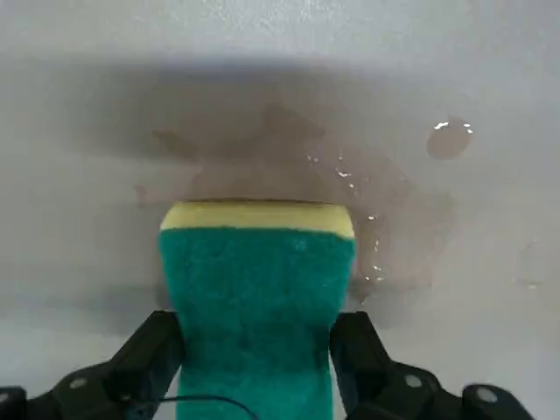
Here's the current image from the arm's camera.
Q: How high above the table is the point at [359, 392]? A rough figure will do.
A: 62 millimetres
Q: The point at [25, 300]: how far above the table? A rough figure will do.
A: 0 millimetres
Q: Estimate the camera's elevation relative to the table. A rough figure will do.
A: 130 millimetres
